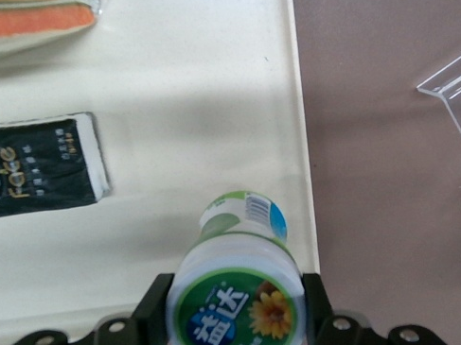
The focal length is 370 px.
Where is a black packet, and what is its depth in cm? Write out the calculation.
Position in the image: (31, 164)
Edge pixels: (27, 123), (39, 211)
Size in the image = sqrt((39 - 27)^2 + (211 - 123)^2) = 89 px
True size: about 5.3 cm
Depth = focal length * true size / size in the image = 370 * 5.3 / 89 = 22.0 cm
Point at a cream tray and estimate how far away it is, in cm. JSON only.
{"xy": [194, 49], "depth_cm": 22.1}
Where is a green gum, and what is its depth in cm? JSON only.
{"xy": [235, 299], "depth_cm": 13.3}
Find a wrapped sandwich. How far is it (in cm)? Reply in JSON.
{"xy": [13, 1], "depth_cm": 16.6}
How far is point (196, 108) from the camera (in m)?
0.23
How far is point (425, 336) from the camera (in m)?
0.10
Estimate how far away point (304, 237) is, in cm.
25.9
